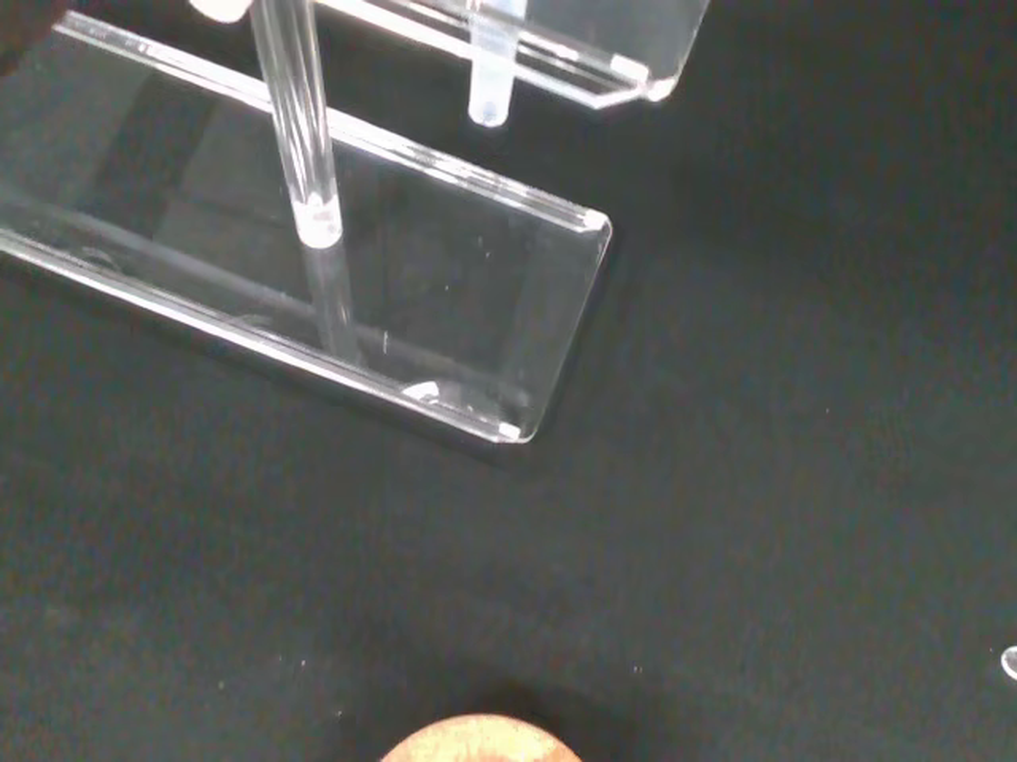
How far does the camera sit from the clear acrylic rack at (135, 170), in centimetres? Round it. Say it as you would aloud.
thirty-six centimetres
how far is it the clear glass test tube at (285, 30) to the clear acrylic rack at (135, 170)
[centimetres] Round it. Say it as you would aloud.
thirteen centimetres
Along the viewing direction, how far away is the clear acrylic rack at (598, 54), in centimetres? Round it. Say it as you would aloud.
seventeen centimetres
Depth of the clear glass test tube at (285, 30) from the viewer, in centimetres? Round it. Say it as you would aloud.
twenty-five centimetres
